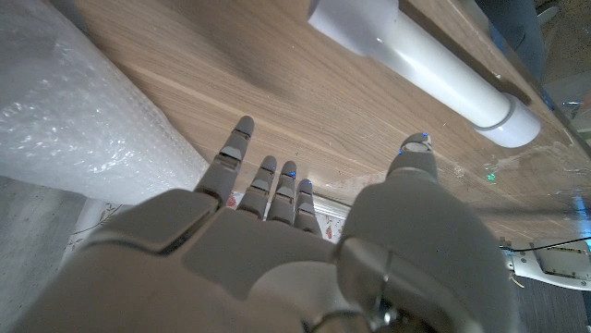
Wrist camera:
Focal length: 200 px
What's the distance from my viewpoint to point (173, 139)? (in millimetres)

298 millimetres

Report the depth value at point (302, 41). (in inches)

6.6 inches

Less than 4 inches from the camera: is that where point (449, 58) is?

No

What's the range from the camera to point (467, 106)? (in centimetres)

16.6 centimetres

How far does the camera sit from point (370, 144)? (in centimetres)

29.8 centimetres

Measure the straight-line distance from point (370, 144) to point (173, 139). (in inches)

11.3 inches

